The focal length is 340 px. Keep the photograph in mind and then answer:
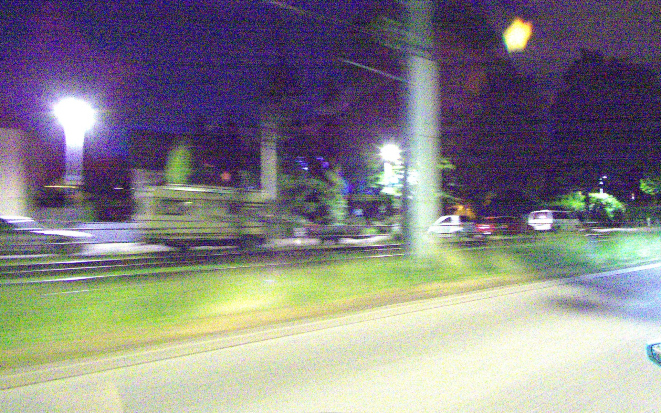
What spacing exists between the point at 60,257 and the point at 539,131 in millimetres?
38120

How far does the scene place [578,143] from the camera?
26708 mm

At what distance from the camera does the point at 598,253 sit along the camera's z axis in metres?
9.74

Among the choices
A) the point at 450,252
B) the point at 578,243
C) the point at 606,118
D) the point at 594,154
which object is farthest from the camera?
the point at 594,154

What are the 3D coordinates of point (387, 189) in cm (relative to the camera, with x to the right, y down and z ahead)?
(420, -144, 2603)

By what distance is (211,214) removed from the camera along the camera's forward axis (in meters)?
13.7

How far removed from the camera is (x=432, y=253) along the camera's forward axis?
6634 millimetres

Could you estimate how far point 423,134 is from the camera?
6688 mm

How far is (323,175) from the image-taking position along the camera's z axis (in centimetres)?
2650

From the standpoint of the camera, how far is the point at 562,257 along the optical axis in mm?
8790

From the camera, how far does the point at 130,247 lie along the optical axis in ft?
43.8

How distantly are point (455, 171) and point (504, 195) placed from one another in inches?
223

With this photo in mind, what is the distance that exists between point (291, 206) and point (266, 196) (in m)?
8.38

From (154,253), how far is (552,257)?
1117 cm

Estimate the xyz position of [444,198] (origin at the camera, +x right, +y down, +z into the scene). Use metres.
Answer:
(9.43, -0.87, 28.61)

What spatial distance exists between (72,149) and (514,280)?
1938 centimetres

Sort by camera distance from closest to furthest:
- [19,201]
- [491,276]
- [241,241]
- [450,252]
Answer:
[491,276] → [450,252] → [241,241] → [19,201]

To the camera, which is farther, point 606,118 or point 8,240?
point 606,118

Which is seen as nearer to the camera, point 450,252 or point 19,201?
point 450,252

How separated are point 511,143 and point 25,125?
1493 inches

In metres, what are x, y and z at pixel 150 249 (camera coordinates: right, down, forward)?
(-6.64, 1.41, 12.32)

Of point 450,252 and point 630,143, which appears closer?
point 450,252

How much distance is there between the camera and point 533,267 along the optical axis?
7703 mm
